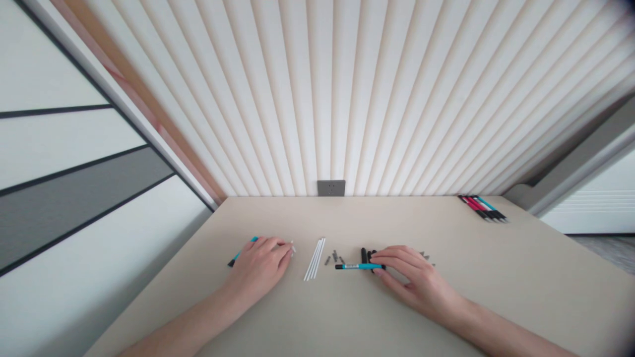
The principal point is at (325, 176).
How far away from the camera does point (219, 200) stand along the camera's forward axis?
55.4cm

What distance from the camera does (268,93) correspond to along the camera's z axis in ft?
2.50

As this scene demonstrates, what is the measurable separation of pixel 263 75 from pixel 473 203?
1.06 metres

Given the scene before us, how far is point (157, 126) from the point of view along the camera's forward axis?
0.35 metres

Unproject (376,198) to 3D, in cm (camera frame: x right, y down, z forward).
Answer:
(17.3, 10.1, 53.5)

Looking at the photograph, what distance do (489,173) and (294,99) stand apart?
0.89 metres

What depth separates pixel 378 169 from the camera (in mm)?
1181

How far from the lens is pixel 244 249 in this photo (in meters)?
0.30

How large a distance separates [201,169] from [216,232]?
0.765 ft

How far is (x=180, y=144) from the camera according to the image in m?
0.39

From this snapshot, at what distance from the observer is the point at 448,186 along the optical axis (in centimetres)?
52.5

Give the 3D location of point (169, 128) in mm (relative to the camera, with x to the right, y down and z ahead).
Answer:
(-353, -142, 354)

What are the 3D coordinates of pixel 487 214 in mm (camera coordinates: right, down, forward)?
(475, 150, 460)

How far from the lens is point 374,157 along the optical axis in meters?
1.12

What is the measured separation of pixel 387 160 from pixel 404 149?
0.15 meters

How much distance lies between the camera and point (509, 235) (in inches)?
16.09

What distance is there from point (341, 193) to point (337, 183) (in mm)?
50
